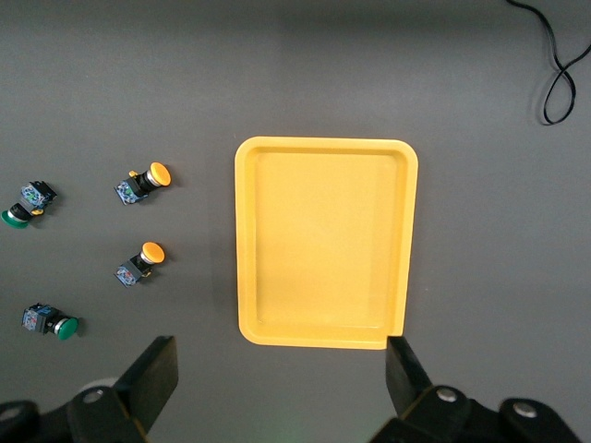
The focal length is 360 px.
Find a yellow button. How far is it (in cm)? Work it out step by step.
Pixel: (161, 174)
Edges: (151, 165), (169, 182)
Apparent size = √((169 − 151)² + (182 − 165)²) = 25 px
Physical size ≈ 3.6 cm
Distance = focal length × physical size ÷ apparent size = 360 × 3.6 ÷ 25 = 51.8 cm
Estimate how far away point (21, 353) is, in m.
0.653
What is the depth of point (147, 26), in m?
0.518
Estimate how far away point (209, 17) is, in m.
0.511
